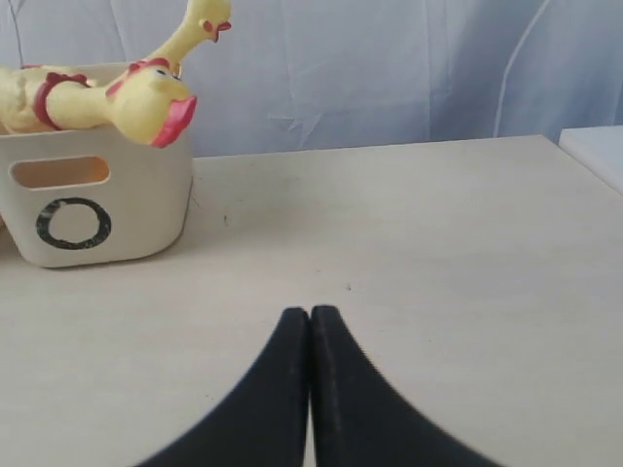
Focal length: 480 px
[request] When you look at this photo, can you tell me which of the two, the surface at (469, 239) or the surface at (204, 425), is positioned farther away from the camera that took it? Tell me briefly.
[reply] The surface at (469, 239) lies farther out.
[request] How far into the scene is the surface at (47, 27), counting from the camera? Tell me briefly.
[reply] I'd say 71.8 cm.
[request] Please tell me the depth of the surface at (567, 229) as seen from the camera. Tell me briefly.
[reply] 49.7 cm from the camera.
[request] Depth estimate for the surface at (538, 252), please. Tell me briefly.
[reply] Around 46.5 cm.
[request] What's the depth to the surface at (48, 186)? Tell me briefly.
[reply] It's 42.7 cm away.
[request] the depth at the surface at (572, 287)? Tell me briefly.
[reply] Maybe 41.9 cm.
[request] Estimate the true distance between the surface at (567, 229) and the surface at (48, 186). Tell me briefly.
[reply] Approximately 50.2 cm.
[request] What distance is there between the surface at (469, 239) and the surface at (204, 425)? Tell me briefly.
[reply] Roughly 45.3 cm.
